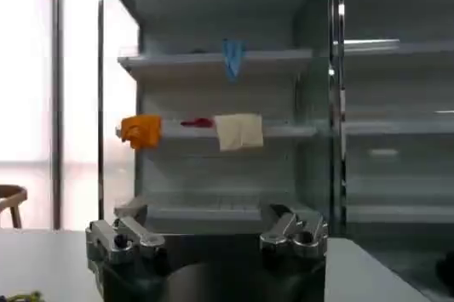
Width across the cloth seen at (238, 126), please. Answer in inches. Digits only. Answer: 7.6
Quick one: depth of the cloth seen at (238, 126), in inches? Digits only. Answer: 48.2
